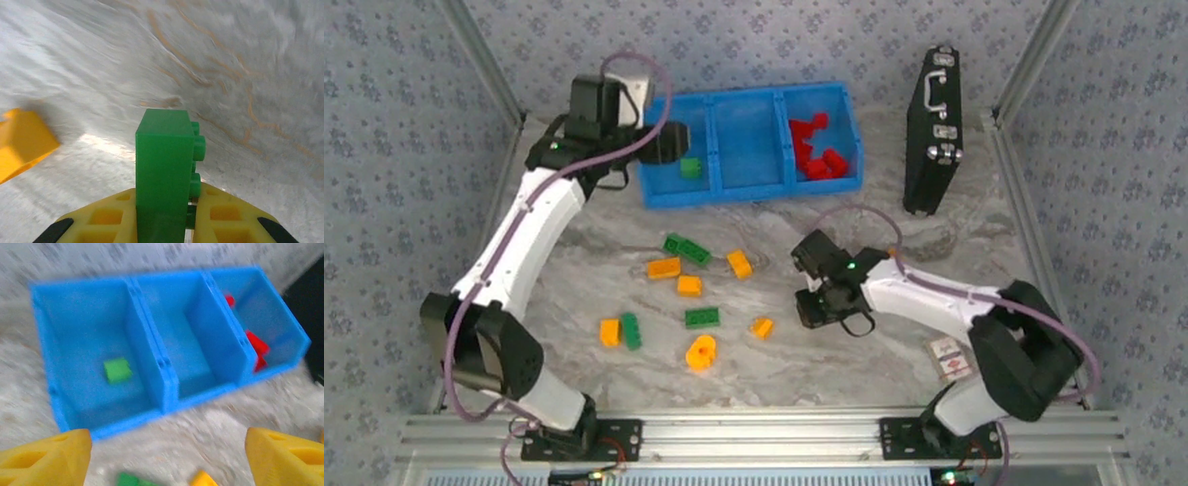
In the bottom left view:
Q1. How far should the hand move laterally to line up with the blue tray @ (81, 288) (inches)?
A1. Left by 5.5in

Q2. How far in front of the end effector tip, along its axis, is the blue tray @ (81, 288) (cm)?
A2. 27.1cm

